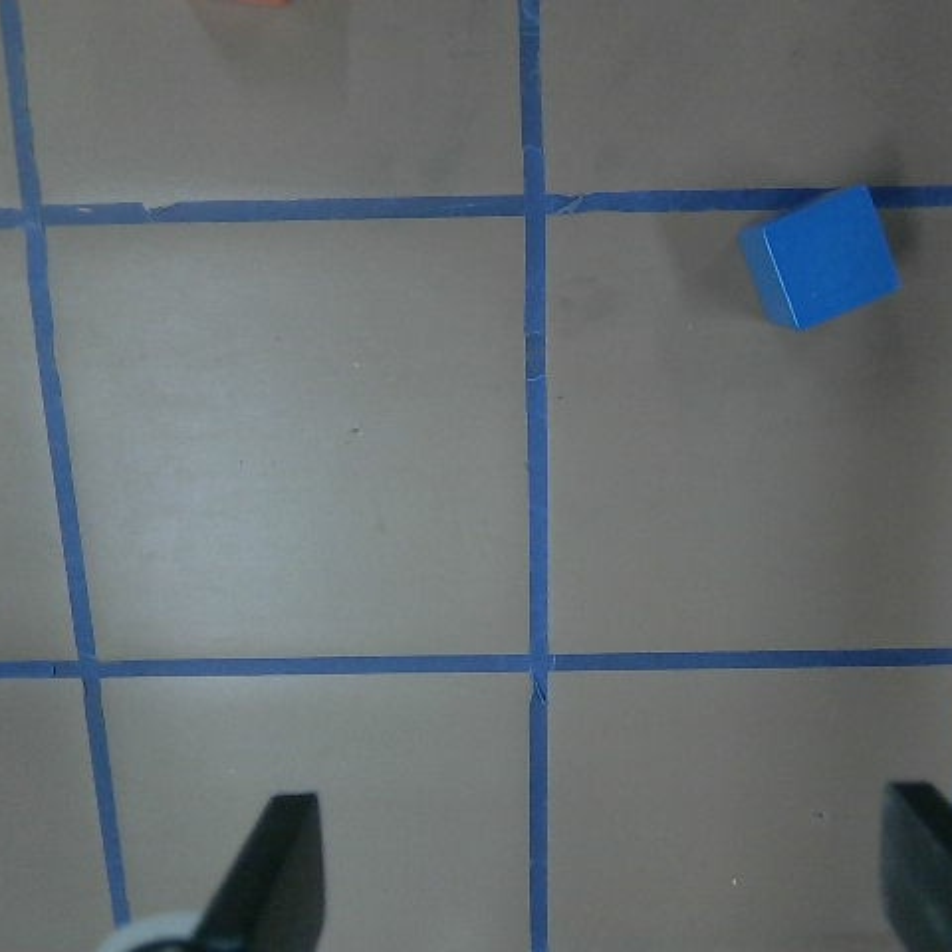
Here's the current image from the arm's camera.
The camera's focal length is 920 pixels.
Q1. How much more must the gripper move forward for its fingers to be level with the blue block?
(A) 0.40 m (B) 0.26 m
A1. (B)

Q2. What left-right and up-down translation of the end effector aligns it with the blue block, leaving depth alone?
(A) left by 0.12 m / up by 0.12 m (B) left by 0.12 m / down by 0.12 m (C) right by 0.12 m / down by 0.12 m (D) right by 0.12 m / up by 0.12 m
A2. (D)

